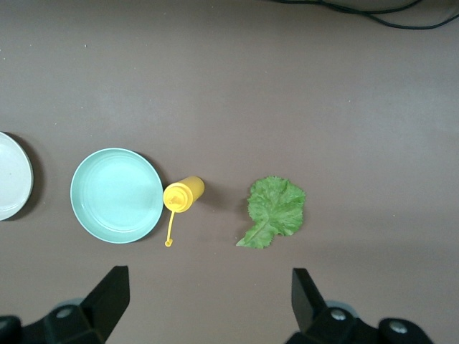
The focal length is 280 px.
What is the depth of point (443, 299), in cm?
55.7
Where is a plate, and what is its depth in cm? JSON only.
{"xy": [117, 186], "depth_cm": 58.2}
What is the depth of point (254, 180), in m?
0.57
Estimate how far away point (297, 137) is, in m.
0.55
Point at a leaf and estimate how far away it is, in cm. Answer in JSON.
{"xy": [276, 201], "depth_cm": 55.5}
